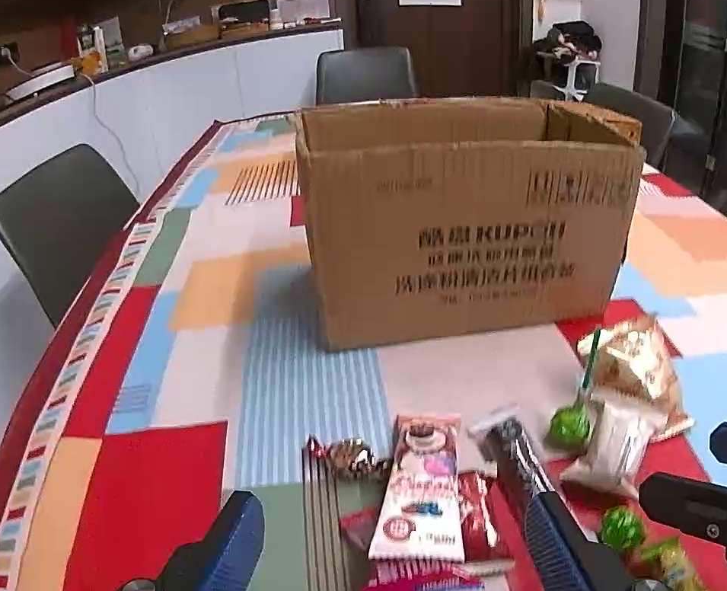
Q1. How far into the scene is pixel (438, 383), counting from the camera in cm? Roughly is fine. Answer in JSON.
A1. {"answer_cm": 31}

Q2. How far back from the lens is pixel (400, 333) in cm? Roughly is fine. Answer in JSON.
A2. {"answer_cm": 34}

Q3. Could you estimate how far pixel (419, 575) is from the camera in cm? Roughly is fine. Answer in JSON.
A3. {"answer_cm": 17}

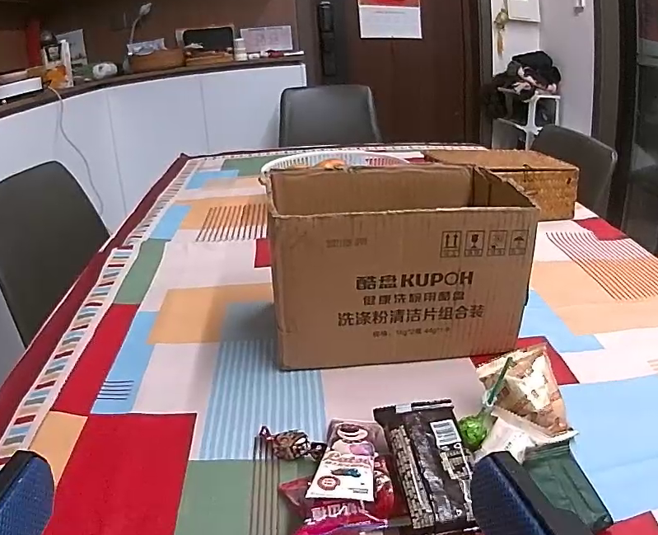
Q4. How far into the scene is pixel (486, 104), counting from the camera in cm? Roughly is fine. Answer in JSON.
A4. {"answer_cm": 250}

Q5. How far back from the lens is pixel (117, 246) in cm? Roughly is fine. Answer in JSON.
A5. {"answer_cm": 78}

Q6. Could you estimate how far pixel (291, 49) is from the camera in cm? Roughly is fine. Answer in JSON.
A6. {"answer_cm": 229}

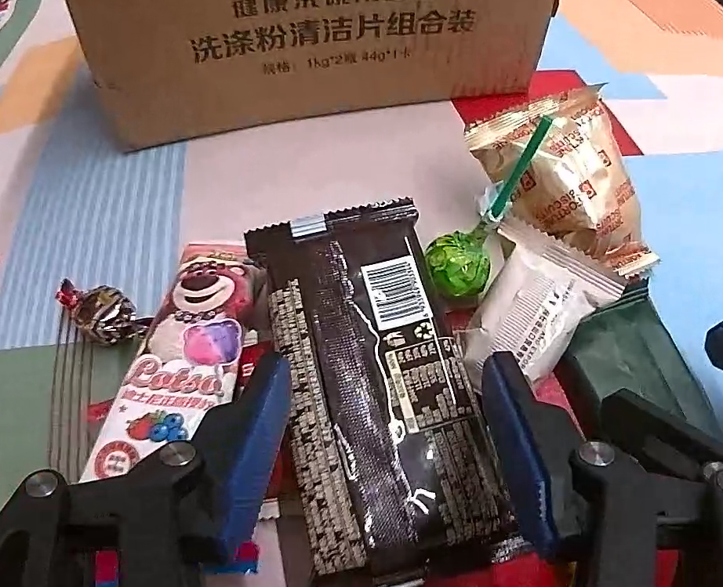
Q7. How far into the scene is pixel (405, 479), counting from the camera in cm? Roughly is fine. Answer in JSON.
A7. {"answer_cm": 12}

Q8. How far back from the lens is pixel (408, 265) in cm? Roughly is fine. Answer in JSON.
A8. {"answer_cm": 15}

Q9. Could you estimate how far pixel (85, 16) is from the camera in cm? Roughly is fine. Answer in JSON.
A9. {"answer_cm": 15}

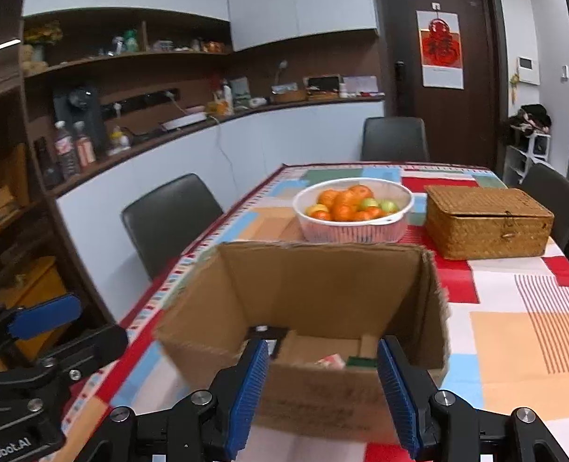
Q10. How far into the scene is pixel (174, 137), counting from the camera in cm? Roughly is fine. Answer in JSON.
A10. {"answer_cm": 129}

Q11. How far back from the lens is pixel (217, 29) in cm? Roughly is fine. Answer in JSON.
A11. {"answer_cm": 182}

Q12. Could you estimate how far pixel (346, 38) is from the camera in cm? Roughly is fine. Answer in JSON.
A12. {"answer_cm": 178}

